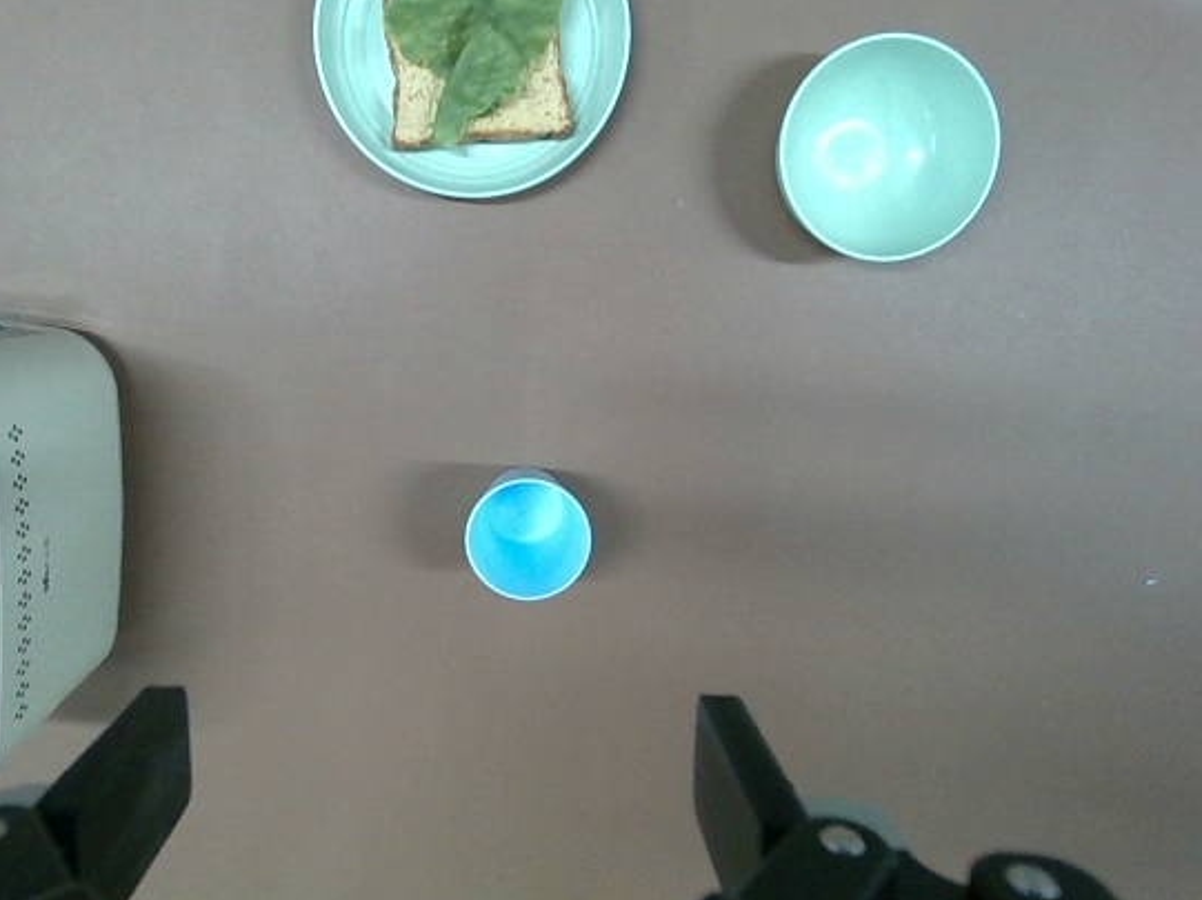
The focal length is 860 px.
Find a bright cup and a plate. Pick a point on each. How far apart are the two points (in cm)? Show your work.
Bright cup: pixel (527, 530), depth ≈ 59.4 cm
Plate: pixel (349, 50), depth ≈ 55.3 cm
Offset across the image ≈ 33.5 cm
Depth offset = 59.4 − 55.3 = 4.1 cm
Total distance = √(offset across the image² + depth offset²) = √(33.5² + 4.1²) = 33.7 cm
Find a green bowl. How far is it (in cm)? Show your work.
Location: (887, 145)
Opposite edges: (888, 34), (888, 261)
Size in the image = 261 − 34 = 227 px
True size ≈ 13.7 cm
Depth = focal length × true size / size in the image = 860 × 13.7 / 227 = 51.9 cm
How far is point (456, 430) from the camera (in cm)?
60.3
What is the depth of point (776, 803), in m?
0.117
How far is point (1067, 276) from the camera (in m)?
0.587
